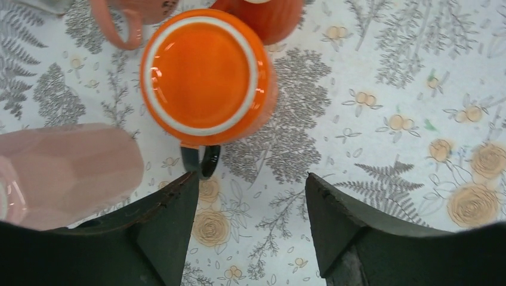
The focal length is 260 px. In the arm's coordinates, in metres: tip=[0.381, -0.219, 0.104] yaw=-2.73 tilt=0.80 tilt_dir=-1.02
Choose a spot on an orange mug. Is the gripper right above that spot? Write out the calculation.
Orange mug: pixel (271, 16)
Spot straight below the gripper: (265, 158)
Error right in the image: about 0.008 m
Error up in the image: about 0.112 m
Image right, in the arm's axes = (cos(yaw), sin(yaw)) = (cos(-2.73), sin(-2.73)) = (-0.916, -0.400)
Image up, in the arm's axes = (-sin(yaw), cos(yaw)) = (0.400, -0.916)
Move = error right * image right + error up * image up = 0.008 * (-0.916, -0.400) + 0.112 * (0.400, -0.916) = (0.037, -0.106) m
Target = tip + move = (0.381, -0.219) + (0.037, -0.106) = (0.418, -0.325) m
Distance to move = sqrt(0.037^2 + (-0.106)^2) = 0.112 m
Lined up (within 0.02 m)? 0.112 >= 0.02, so no
